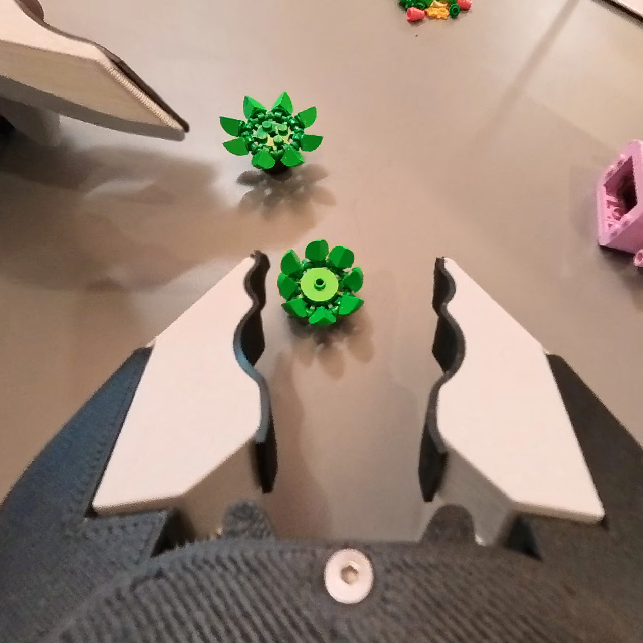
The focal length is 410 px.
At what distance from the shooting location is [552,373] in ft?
0.270

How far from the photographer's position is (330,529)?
0.486ft

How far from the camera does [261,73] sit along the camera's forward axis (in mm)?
239

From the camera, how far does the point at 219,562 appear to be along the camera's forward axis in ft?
0.178

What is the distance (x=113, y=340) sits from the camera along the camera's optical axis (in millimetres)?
173

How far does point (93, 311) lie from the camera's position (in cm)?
17.8

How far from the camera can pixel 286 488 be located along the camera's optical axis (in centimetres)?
15.3

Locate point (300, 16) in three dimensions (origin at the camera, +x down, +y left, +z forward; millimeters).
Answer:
(-207, 13, 263)

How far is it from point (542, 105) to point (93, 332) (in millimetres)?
278

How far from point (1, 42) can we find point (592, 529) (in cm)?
16.1

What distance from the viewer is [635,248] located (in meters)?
0.187

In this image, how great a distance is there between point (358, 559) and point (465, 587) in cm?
1.3

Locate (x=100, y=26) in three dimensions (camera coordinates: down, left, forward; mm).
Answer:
(-183, 134, 250)

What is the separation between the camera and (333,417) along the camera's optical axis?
0.534 ft

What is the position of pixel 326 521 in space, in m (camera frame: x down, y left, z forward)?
(0.070, -0.003, 0.149)
